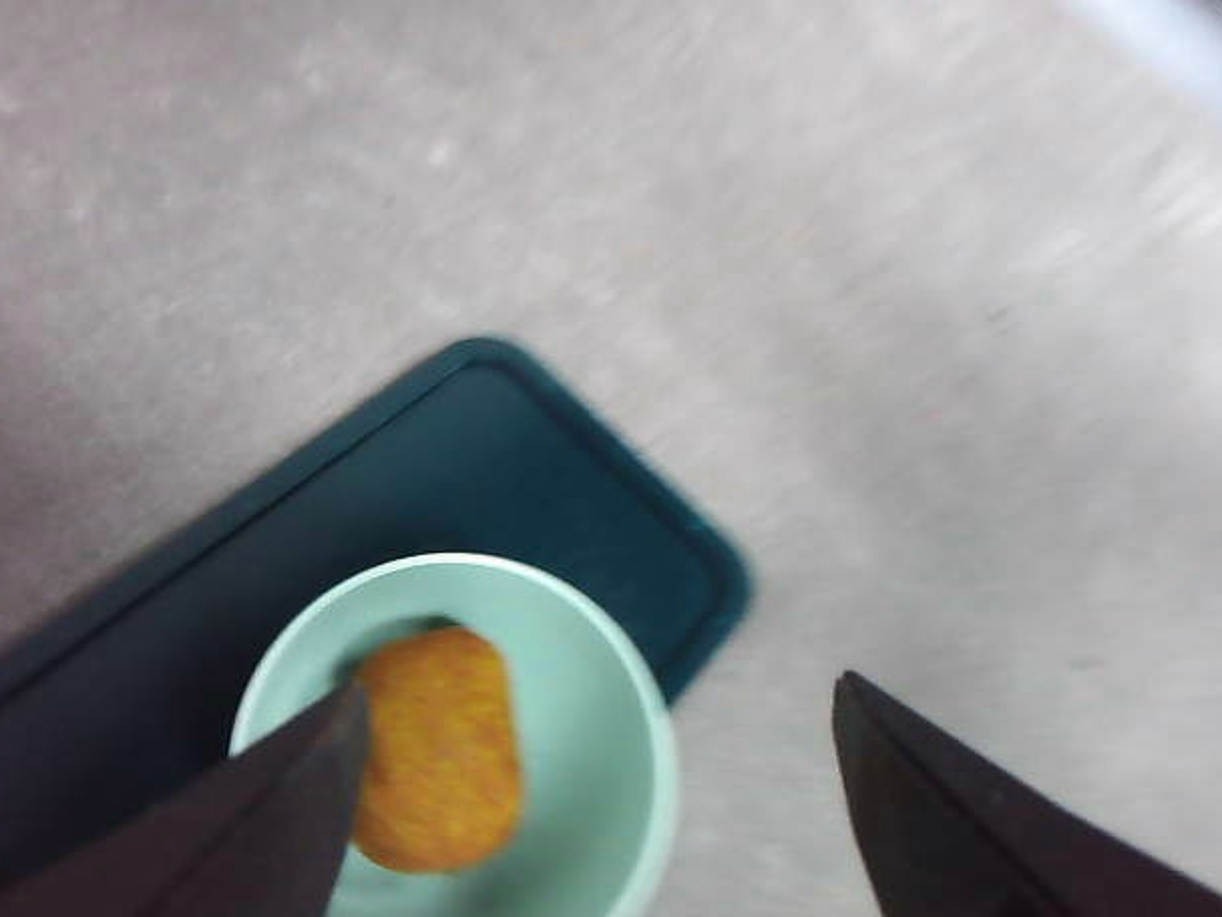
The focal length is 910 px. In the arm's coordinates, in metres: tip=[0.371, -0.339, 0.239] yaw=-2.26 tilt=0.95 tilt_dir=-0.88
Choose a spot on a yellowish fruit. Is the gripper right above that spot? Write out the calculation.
Yellowish fruit: at (433, 751)
Where the gripper would land: (444, 913)
Offset right in the image ≈ -0.011 m
Offset up in the image ≈ 0.037 m
Image right, in the arm's axes = (cos(yaw), sin(yaw)) = (cos(-2.26), sin(-2.26)) = (-0.636, -0.772)
Image up, in the arm's axes = (-sin(yaw), cos(yaw)) = (0.772, -0.636)
Move = offset right × image right + offset up × image up = -0.011 × (-0.636, -0.772) + 0.037 × (0.772, -0.636) = (0.036, -0.015) m
New position = tip + move = (0.371, -0.339) + (0.036, -0.015) = (0.407, -0.354) m
Distance to move = √(0.036² + (-0.015)²) = 0.039 m
Lined up (within 0.02 m)? 0.039 ≥ 0.02, so no
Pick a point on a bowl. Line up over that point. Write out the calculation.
Bowl: at (609, 704)
Where the gripper would land: (444, 913)
Offset right in the image ≈ 0.043 m
Offset up in the image ≈ 0.058 m
Image right, in the arm's axes = (cos(yaw), sin(yaw)) = (cos(-2.26), sin(-2.26)) = (-0.636, -0.772)
Image up, in the arm's axes = (-sin(yaw), cos(yaw)) = (0.772, -0.636)
Move = offset right × image right + offset up × image up = 0.043 × (-0.636, -0.772) + 0.058 × (0.772, -0.636) = (0.017, -0.070) m
New position = tip + move = (0.371, -0.339) + (0.017, -0.070) = (0.388, -0.409) m
Distance to move = √(0.017² + (-0.070)²) = 0.072 m
Lined up before moving (within 0.02 m)? 0.072 ≥ 0.02, so no
